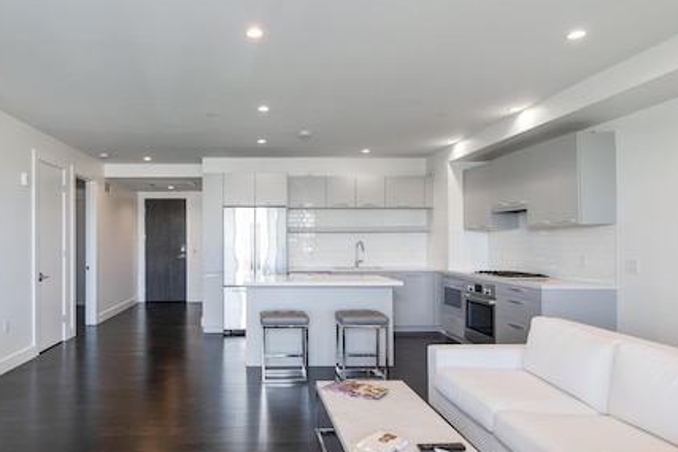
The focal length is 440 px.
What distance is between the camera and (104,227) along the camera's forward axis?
654 centimetres

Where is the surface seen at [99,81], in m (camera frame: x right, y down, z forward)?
(-1.87, -1.13, 3.20)

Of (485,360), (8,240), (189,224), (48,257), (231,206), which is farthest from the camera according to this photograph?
(189,224)

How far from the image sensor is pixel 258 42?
2.73 m

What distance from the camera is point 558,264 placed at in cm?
504

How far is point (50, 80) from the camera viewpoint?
10.2 ft

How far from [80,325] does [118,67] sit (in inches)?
191

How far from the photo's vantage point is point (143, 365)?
4319 mm

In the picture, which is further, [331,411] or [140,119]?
[140,119]

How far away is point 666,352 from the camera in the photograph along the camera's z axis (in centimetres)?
239

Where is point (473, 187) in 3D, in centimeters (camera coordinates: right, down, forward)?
(169, -49, 591)

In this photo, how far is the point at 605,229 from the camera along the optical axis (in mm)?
4428

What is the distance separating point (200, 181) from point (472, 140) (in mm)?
4250

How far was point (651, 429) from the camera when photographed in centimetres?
225

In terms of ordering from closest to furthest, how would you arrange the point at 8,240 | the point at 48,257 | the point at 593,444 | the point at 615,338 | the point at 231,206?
the point at 593,444 < the point at 615,338 < the point at 8,240 < the point at 48,257 < the point at 231,206

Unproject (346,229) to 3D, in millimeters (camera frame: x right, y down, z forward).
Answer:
(83, 50, 6668)

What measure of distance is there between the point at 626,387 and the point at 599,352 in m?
0.25

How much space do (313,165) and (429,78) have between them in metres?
3.27

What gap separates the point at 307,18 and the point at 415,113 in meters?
2.23

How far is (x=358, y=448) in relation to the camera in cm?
197

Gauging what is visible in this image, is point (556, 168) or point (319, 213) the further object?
point (319, 213)

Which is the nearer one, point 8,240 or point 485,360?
point 485,360

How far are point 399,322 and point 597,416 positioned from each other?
147 inches
